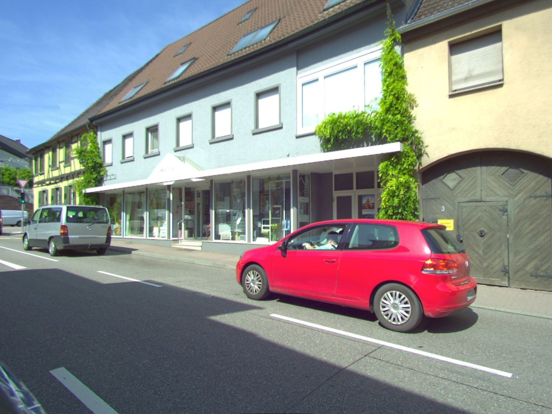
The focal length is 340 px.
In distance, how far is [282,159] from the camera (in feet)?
37.4

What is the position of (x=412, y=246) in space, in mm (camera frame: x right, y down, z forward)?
(1775, 503, 4465)

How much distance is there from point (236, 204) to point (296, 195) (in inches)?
133

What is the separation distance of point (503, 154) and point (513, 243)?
6.24 feet

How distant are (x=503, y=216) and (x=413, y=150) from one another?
7.92 feet

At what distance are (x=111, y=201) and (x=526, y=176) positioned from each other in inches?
778

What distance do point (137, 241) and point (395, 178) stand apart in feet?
43.5

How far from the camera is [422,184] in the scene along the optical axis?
28.3ft

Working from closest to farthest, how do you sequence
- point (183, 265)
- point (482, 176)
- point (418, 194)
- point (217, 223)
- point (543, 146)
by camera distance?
point (543, 146) < point (482, 176) < point (418, 194) < point (183, 265) < point (217, 223)

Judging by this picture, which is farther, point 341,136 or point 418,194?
point 341,136

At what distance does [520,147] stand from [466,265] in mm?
4384

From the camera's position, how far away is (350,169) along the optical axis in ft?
37.0

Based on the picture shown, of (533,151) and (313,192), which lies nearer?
(533,151)

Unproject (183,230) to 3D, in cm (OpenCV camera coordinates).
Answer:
(-422, 107, 1574)

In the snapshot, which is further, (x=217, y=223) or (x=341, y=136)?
(x=217, y=223)

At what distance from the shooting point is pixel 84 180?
21.3 m

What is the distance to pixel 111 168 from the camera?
18.8m

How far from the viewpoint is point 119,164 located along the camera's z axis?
18.3 metres

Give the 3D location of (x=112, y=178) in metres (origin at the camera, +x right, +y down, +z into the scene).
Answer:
(-8.84, -1.52, 18.67)

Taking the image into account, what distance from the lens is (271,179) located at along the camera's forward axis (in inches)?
510

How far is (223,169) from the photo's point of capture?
13.2m

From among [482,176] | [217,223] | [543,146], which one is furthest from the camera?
[217,223]

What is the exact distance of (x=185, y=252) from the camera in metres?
14.4
